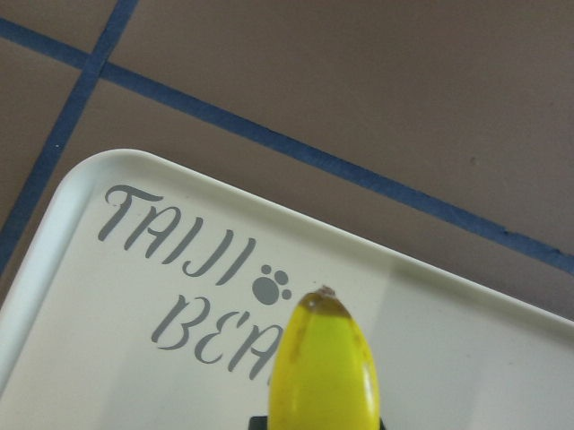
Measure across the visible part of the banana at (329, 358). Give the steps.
Physical size ≈ 3.1 cm
Endpoints: (275, 358), (371, 358)
Size in pixels = 371 - 275 = 96 px
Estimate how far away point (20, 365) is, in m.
0.196
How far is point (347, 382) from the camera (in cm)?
12.4
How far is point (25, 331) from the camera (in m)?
0.197
